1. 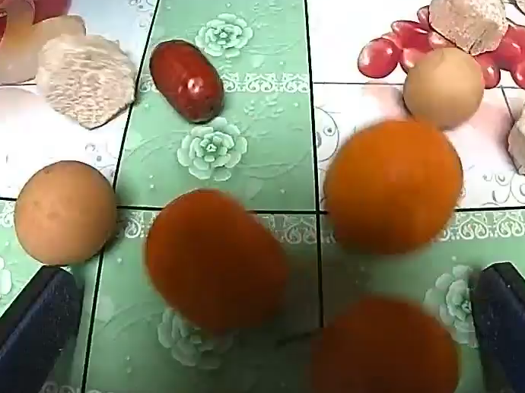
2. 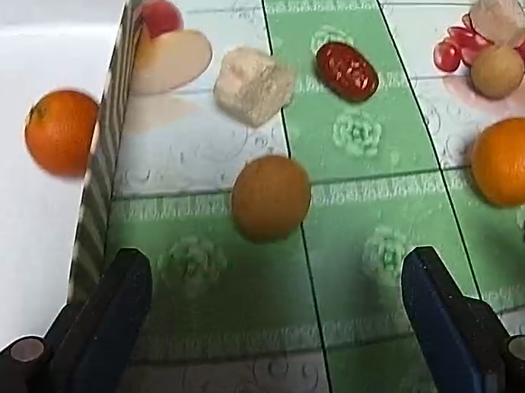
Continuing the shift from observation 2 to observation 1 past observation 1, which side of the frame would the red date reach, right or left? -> Left
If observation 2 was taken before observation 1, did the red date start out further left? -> No
